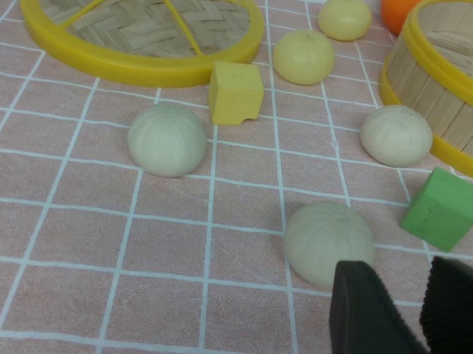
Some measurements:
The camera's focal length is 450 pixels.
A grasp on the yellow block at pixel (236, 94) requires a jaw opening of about 4.3 centimeters.
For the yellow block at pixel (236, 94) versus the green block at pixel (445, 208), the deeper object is the yellow block.
